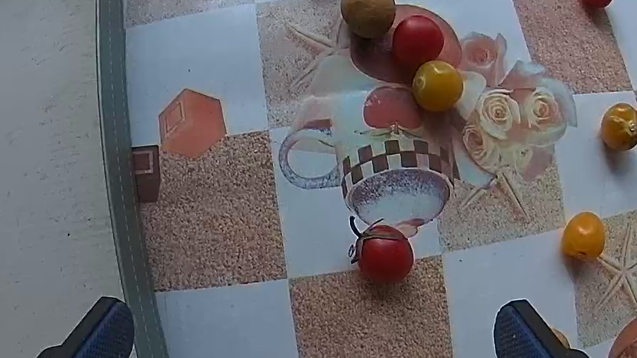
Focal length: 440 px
**Question:** Is the yellow tomato seen at (439, 83)'s width under 10 mm?
1. Yes 2. No
**Answer:** 2.

